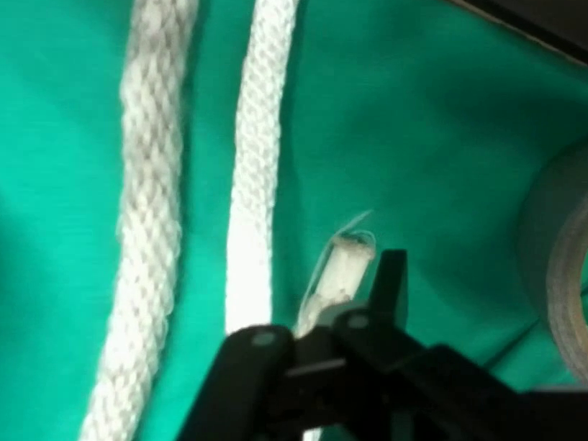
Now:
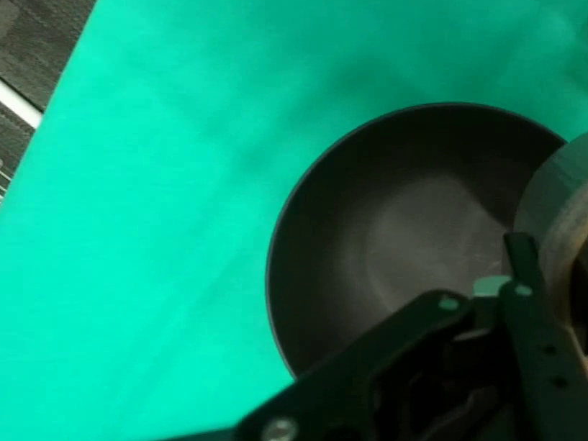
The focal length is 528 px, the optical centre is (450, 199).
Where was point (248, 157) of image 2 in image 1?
out of view
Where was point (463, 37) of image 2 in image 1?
out of view
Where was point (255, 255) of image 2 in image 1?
out of view
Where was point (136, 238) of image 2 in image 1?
out of view
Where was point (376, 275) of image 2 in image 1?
out of view
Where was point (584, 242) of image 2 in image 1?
on the gripper
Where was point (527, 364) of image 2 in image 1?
on the gripper
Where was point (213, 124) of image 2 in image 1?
out of view
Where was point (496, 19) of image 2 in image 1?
out of view
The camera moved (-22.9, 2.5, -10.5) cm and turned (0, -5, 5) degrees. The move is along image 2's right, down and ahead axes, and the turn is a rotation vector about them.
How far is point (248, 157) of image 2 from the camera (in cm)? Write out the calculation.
In image 1: out of view, so can't triangulate
Depth ~ 29.8 cm
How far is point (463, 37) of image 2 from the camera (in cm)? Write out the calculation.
In image 1: out of view, so can't triangulate
Depth ~ 28.2 cm
